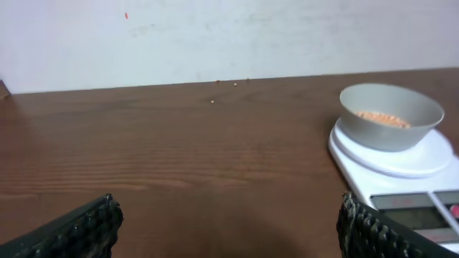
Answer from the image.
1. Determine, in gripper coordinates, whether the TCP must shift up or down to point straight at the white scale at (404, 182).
Move the gripper down.
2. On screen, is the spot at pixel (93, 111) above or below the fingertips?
The spot at pixel (93, 111) appears above the fingertips in the picture.
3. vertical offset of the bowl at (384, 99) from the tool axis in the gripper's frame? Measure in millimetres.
Move 41 mm down.
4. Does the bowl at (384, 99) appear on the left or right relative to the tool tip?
Right, as far as I can tell.
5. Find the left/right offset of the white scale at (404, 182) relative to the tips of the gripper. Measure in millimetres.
Best guess: 205 mm to the right.
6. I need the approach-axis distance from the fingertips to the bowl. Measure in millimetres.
The bowl is 264 mm ahead.
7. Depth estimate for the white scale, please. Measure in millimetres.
273 mm or so.
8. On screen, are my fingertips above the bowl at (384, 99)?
No.
